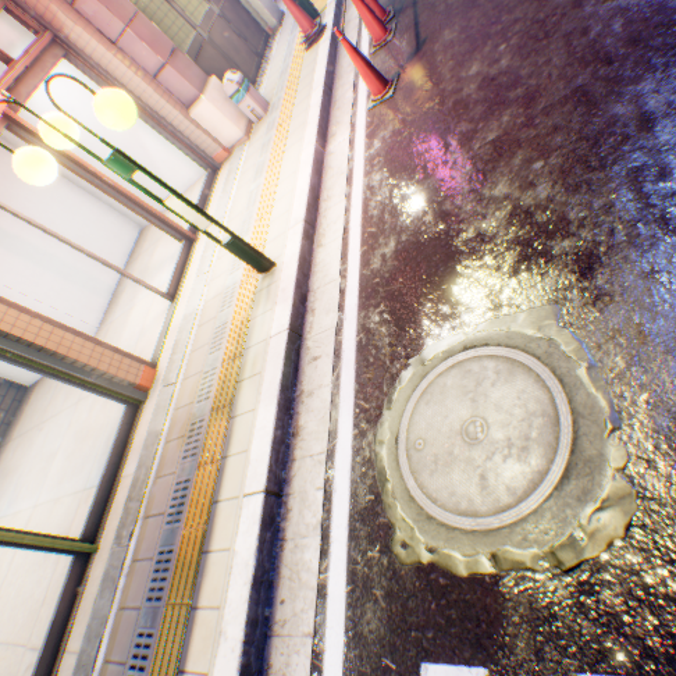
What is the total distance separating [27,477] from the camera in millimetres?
6994

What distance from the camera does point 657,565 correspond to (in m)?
1.68

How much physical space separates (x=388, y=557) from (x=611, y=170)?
2.64m

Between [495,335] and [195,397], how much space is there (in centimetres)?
304

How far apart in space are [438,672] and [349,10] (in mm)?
8963

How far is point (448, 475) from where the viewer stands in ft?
8.09

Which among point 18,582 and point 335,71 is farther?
point 335,71

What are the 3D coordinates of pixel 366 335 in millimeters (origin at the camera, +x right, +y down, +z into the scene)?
(232, -19, 3471)

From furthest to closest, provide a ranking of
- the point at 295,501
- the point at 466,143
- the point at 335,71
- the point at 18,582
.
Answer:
the point at 335,71, the point at 18,582, the point at 466,143, the point at 295,501

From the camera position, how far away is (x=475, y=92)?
397 cm

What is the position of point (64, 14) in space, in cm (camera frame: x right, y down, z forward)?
(-349, -415, 587)

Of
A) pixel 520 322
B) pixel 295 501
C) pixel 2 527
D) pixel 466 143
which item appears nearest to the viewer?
pixel 520 322

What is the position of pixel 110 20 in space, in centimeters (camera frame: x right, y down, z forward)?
(-300, -423, 605)

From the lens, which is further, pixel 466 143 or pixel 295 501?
pixel 466 143

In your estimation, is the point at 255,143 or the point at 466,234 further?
the point at 255,143

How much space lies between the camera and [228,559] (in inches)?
121

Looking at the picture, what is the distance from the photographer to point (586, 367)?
220 cm

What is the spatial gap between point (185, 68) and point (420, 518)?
713 cm

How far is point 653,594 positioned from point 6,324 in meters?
5.17

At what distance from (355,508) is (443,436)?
2.42 ft

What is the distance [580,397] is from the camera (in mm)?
2161

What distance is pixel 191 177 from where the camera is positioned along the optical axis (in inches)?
326

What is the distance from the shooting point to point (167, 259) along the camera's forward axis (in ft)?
23.9
